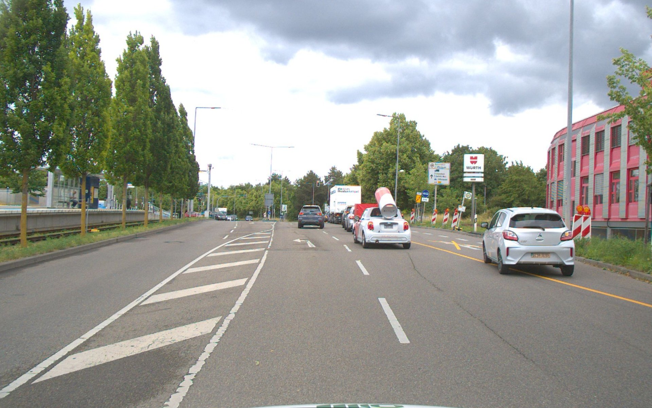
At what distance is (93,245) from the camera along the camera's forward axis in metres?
16.9

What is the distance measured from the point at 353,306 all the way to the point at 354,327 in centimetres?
140

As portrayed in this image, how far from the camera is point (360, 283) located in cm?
1057

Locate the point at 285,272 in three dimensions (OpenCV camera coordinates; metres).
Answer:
(-1.00, 1.48, 11.90)

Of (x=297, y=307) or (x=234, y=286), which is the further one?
(x=234, y=286)

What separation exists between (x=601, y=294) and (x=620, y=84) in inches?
251

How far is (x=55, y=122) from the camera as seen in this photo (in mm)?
15561

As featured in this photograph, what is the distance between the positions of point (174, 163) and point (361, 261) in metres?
26.4

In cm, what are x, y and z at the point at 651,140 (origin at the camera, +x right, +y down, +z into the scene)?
(811, -144, 1387)

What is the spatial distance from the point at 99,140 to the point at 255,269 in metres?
11.9

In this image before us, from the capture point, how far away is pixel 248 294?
8855 mm

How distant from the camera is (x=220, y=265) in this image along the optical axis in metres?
13.0

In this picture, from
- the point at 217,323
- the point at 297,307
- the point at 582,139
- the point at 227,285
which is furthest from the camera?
the point at 582,139

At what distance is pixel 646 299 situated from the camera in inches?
362

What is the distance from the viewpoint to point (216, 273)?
1148 centimetres

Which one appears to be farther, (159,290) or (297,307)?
(159,290)

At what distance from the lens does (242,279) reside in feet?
35.1

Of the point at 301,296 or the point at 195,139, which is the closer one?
the point at 301,296

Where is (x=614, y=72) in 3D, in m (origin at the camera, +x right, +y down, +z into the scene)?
(7.32, -3.14, 14.14)

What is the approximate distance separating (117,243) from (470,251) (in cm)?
1211

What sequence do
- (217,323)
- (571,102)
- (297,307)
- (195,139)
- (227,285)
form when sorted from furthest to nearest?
(195,139) > (571,102) > (227,285) > (297,307) > (217,323)

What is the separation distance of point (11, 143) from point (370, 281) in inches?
441

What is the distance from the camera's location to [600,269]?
1332 centimetres
